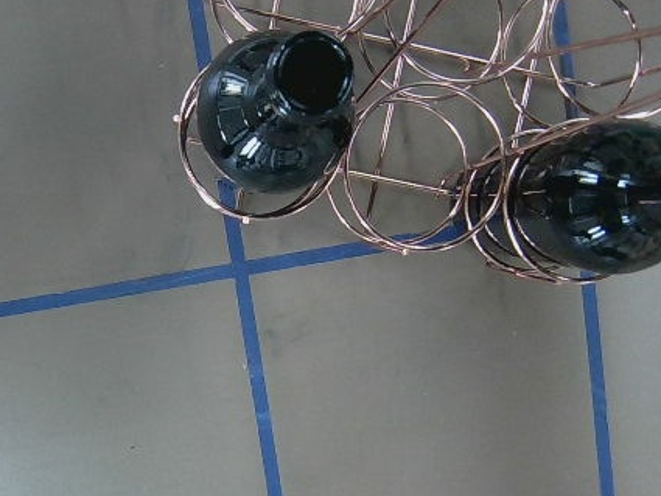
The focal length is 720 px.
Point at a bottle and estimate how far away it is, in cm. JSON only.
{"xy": [274, 98], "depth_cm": 23.0}
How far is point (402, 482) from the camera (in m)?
0.512
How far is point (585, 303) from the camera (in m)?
0.502
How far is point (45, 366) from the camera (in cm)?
48.8
